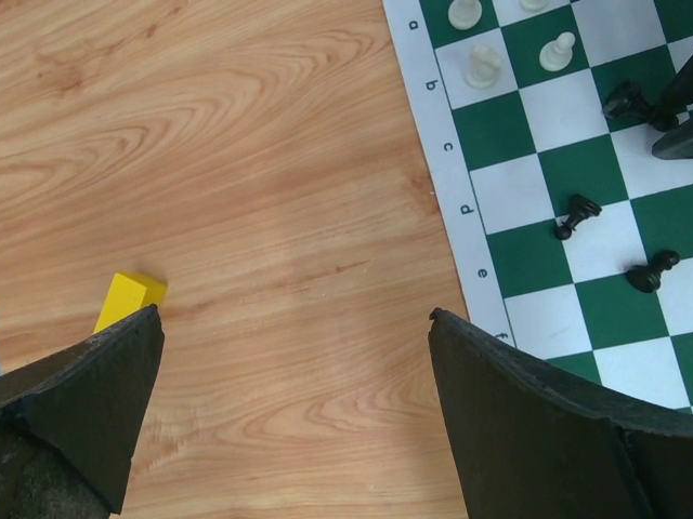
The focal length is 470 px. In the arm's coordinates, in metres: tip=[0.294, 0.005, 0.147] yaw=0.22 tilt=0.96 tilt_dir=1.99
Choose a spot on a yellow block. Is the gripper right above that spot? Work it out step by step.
Yellow block: pixel (136, 292)
Where the gripper would land: (354, 303)
Error right in the picture ~ -0.129 m
Error up in the picture ~ 0.005 m
Picture right, in the arm's axes = (cos(yaw), sin(yaw)) = (cos(0.22), sin(0.22)) = (0.976, 0.218)
Picture up, in the arm's axes = (-sin(yaw), cos(yaw)) = (-0.218, 0.976)
Move = error right * picture right + error up * picture up = -0.129 * (0.976, 0.218) + 0.005 * (-0.218, 0.976) = (-0.127, -0.023) m
New position = tip + move = (0.294, 0.005) + (-0.127, -0.023) = (0.167, -0.018) m
Distance to move = sqrt((-0.127)**2 + (-0.023)**2) = 0.129 m
Lined up (within 0.02 m)? 0.129 >= 0.02, so no
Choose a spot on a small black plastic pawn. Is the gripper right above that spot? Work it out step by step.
Small black plastic pawn: pixel (624, 103)
Where the gripper would land: (354, 303)
Error right in the picture ~ 0.138 m
Error up in the picture ~ 0.103 m
Picture right, in the arm's axes = (cos(yaw), sin(yaw)) = (cos(0.22), sin(0.22)) = (0.976, 0.218)
Picture up, in the arm's axes = (-sin(yaw), cos(yaw)) = (-0.218, 0.976)
Move = error right * picture right + error up * picture up = 0.138 * (0.976, 0.218) + 0.103 * (-0.218, 0.976) = (0.112, 0.131) m
New position = tip + move = (0.294, 0.005) + (0.112, 0.131) = (0.406, 0.136) m
Distance to move = sqrt(0.112**2 + 0.131**2) = 0.172 m
Lined up (within 0.02 m)? 0.172 >= 0.02, so no
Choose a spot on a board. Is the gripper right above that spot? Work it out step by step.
Board: pixel (522, 143)
Where the gripper would land: (354, 303)
Error right in the picture ~ 0.093 m
Error up in the picture ~ 0.090 m
Picture right, in the arm's axes = (cos(yaw), sin(yaw)) = (cos(0.22), sin(0.22)) = (0.976, 0.218)
Picture up, in the arm's axes = (-sin(yaw), cos(yaw)) = (-0.218, 0.976)
Move = error right * picture right + error up * picture up = 0.093 * (0.976, 0.218) + 0.090 * (-0.218, 0.976) = (0.071, 0.108) m
New position = tip + move = (0.294, 0.005) + (0.071, 0.108) = (0.365, 0.113) m
Distance to move = sqrt(0.071**2 + 0.108**2) = 0.129 m
Lined up (within 0.02 m)? 0.129 >= 0.02, so no
